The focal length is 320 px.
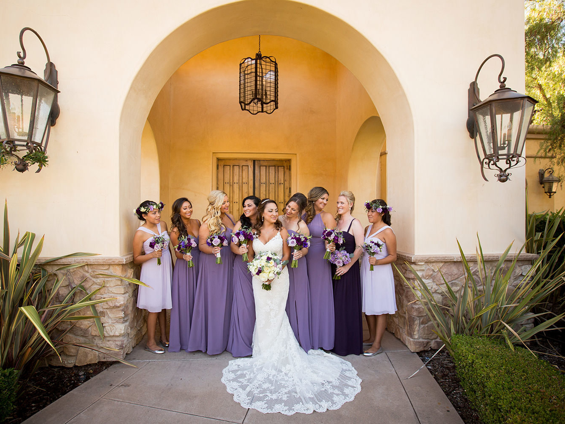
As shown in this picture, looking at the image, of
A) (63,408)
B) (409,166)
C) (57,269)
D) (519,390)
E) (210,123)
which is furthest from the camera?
(210,123)

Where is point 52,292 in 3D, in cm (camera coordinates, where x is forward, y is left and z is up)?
(299, 218, -76)

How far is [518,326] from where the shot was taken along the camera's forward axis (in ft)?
12.8

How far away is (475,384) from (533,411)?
0.52 m

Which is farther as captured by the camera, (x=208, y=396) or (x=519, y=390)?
(x=208, y=396)

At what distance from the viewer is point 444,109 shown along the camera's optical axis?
157 inches

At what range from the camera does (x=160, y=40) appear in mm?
3624

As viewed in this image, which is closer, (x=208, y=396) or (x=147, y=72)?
(x=208, y=396)

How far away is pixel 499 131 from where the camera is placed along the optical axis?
11.4 ft

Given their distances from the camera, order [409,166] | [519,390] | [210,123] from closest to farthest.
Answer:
[519,390]
[409,166]
[210,123]

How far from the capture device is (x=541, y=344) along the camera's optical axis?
13.2 ft

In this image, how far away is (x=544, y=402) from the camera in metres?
2.14

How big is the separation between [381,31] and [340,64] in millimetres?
4276

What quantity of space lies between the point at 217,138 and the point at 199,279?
15.4ft

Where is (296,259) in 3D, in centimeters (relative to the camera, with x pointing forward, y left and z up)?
(365, -15, -53)

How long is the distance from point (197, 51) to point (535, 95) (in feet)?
19.6

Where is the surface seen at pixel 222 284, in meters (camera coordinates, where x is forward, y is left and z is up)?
(3.86, 0.73, -0.87)

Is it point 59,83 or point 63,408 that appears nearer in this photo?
point 63,408

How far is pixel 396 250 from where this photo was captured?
13.7 feet

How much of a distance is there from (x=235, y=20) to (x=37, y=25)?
88.1 inches

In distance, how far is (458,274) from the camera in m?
4.04

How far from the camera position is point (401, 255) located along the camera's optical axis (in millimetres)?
4125

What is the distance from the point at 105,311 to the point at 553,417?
3936 mm
